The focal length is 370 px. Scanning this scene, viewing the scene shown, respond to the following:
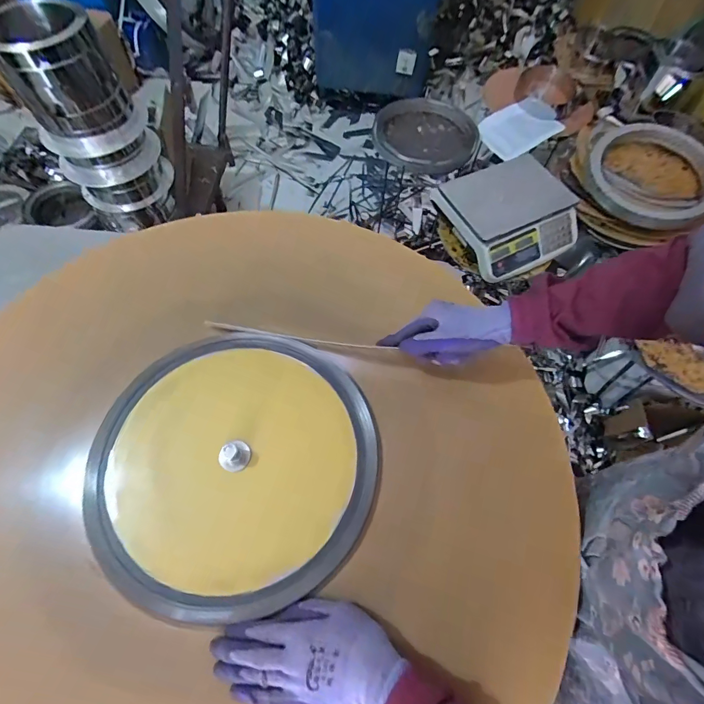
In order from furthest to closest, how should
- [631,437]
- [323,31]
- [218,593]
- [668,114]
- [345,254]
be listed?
1. [323,31]
2. [668,114]
3. [631,437]
4. [345,254]
5. [218,593]

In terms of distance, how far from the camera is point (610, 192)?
1107 millimetres

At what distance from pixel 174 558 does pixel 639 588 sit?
414mm

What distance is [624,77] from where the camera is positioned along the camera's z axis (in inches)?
59.19

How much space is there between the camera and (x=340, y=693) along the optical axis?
0.321 meters

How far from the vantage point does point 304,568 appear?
394mm

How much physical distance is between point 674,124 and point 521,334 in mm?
1408

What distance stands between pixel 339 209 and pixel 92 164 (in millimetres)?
985

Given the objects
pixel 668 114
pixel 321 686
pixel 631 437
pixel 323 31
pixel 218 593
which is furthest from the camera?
pixel 323 31

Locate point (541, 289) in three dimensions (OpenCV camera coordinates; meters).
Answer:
(0.215, -0.069, 0.422)

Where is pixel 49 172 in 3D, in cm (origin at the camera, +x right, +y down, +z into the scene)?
(-122.7, -72.2, 154.7)

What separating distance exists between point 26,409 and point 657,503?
801mm

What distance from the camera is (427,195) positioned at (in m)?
1.879

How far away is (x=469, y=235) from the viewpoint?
3.475 feet

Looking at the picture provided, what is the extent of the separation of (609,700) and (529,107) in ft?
5.684

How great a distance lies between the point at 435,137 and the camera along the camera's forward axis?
1.326 m

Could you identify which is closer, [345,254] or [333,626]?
[333,626]

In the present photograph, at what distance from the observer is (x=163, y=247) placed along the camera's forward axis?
1.992ft

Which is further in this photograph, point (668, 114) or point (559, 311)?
point (668, 114)

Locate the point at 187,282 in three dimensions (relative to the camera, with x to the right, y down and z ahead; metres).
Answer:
(-0.276, -0.113, 0.626)

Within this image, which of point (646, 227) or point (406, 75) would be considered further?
point (406, 75)

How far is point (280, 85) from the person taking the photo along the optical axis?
2.220 metres

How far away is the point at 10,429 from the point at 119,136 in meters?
0.945
